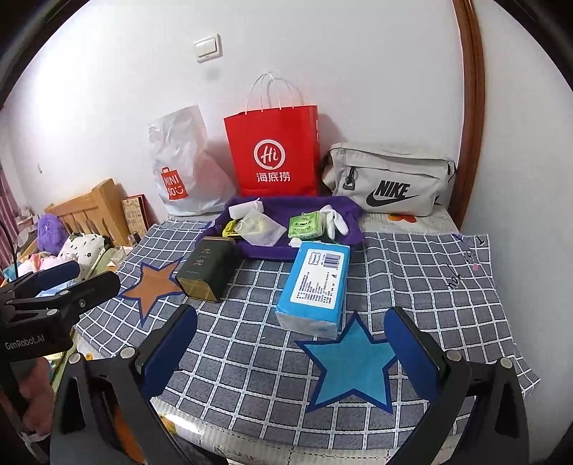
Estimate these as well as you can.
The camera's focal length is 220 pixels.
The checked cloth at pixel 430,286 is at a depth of 35cm.
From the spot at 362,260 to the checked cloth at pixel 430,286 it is 15cm.
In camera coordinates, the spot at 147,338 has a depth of 7cm.
